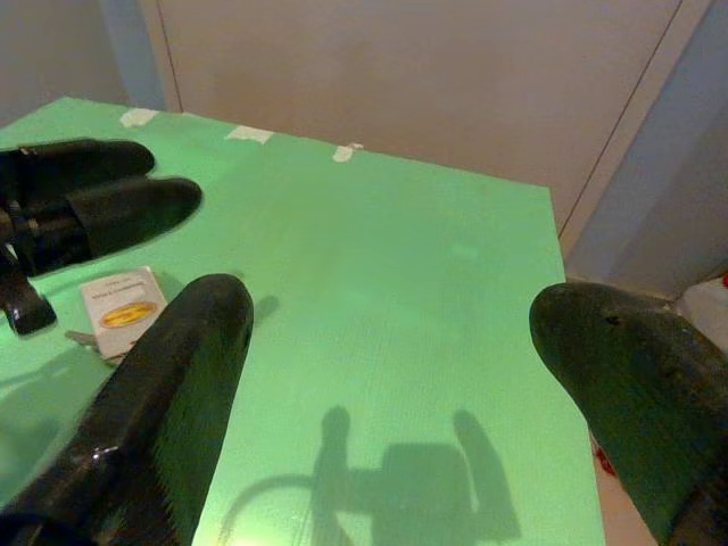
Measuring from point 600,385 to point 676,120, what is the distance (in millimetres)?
890

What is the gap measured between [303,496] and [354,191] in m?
0.304

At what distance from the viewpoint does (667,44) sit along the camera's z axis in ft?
2.324

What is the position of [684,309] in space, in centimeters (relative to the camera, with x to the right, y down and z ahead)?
(61.3, 7.3, 87.5)

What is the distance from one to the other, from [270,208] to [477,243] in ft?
0.659

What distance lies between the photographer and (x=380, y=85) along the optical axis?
85.2 centimetres

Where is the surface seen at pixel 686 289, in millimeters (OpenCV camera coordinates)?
(672, 37, 952)

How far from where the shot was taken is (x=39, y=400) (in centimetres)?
28.6

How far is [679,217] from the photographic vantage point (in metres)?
0.870

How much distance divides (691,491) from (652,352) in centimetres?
1.9

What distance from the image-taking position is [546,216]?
1.588 ft

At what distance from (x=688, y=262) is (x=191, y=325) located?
42.57 inches

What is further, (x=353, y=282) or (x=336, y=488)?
(x=353, y=282)

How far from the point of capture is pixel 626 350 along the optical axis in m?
0.073

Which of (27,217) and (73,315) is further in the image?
(73,315)

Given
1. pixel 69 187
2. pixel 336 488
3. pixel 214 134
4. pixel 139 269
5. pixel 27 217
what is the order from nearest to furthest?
pixel 27 217, pixel 69 187, pixel 336 488, pixel 139 269, pixel 214 134

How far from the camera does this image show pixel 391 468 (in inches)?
10.87

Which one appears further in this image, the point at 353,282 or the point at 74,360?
the point at 353,282

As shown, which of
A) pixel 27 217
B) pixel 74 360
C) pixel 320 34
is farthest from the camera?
pixel 320 34

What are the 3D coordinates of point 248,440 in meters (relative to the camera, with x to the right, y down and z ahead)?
(-0.068, 0.102, 0.279)

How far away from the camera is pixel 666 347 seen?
0.068 meters

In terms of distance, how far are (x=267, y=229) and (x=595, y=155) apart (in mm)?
684

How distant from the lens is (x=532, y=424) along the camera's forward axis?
0.305 metres
